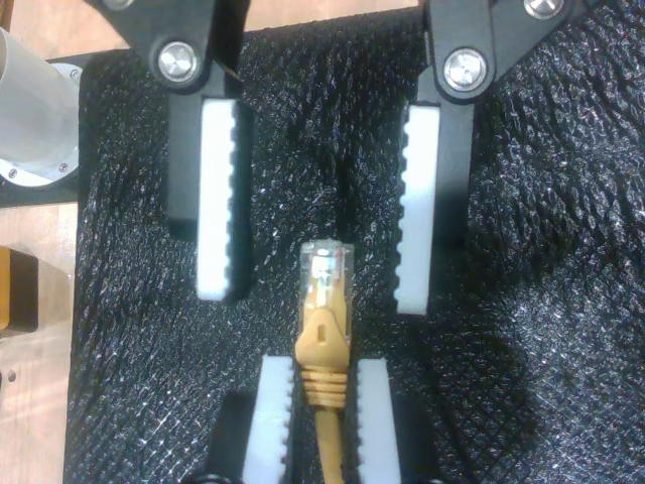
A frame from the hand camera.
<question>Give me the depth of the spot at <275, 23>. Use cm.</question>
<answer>58.3 cm.</answer>
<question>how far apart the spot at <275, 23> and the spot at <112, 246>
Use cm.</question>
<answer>26.7 cm.</answer>
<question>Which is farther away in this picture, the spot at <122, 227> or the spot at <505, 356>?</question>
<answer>The spot at <122, 227>.</answer>
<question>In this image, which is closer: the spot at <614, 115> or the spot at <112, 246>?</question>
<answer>The spot at <614, 115>.</answer>
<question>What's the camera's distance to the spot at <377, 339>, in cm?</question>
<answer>40.0 cm.</answer>
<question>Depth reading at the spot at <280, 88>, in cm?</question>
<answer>44.8 cm.</answer>
